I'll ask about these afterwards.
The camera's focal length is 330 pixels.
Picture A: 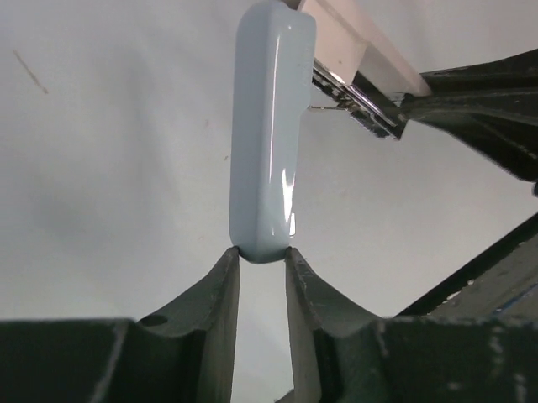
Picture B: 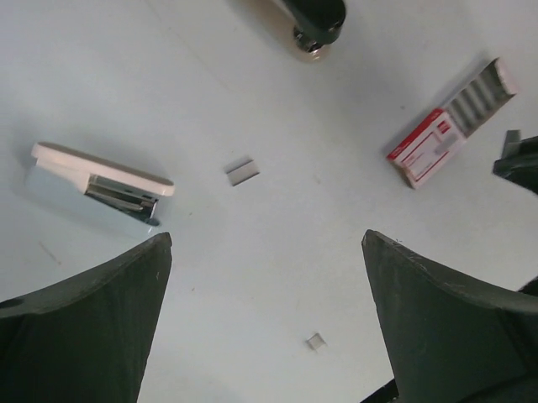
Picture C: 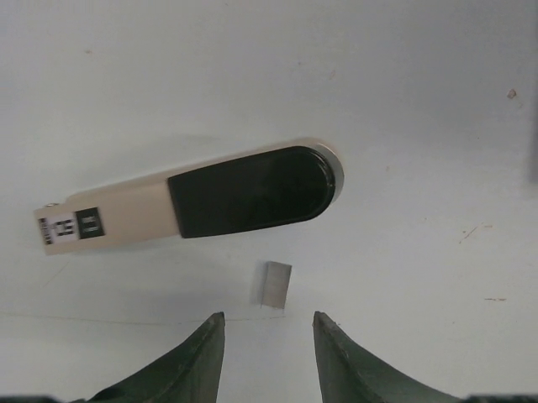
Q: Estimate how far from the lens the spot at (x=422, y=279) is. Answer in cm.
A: Around 18.6 centimeters.
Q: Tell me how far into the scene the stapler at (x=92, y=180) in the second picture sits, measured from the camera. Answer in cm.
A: 24.9 centimeters or so.
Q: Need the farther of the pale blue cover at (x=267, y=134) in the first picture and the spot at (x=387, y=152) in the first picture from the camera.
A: The spot at (x=387, y=152) in the first picture is more distant.
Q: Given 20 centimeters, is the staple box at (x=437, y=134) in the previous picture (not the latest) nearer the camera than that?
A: no
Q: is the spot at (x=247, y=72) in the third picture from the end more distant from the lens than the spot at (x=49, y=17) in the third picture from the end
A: no
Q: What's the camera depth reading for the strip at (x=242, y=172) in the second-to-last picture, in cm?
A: Estimated at 28.8 centimeters.
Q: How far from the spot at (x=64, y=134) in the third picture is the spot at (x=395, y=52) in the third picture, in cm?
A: approx 17.5 centimeters
